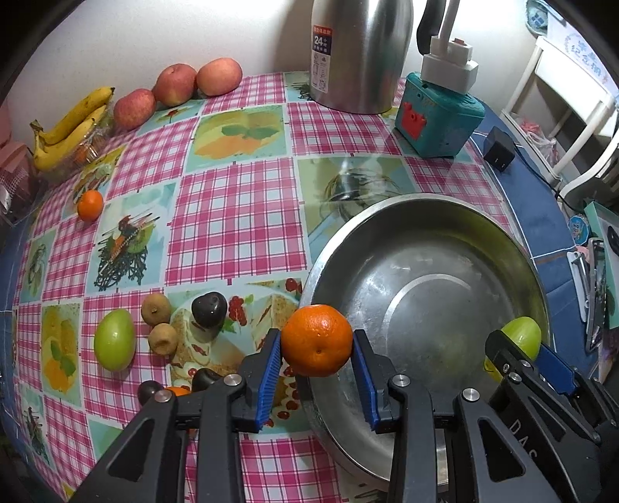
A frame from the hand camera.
From the lens, the spot at (341, 300) is about 16.5cm away.
The spot at (463, 165) is at a depth of 23.7cm.
Of the spot at (419, 233) and the spot at (347, 418), the more remote from the camera is the spot at (419, 233).
From the camera's viewpoint, the farther of the spot at (166, 239) and the spot at (307, 144) is the spot at (307, 144).
The spot at (489, 180) is at a depth of 23.3cm.
The spot at (341, 300) and the spot at (347, 418) sit about 8.3cm from each other.
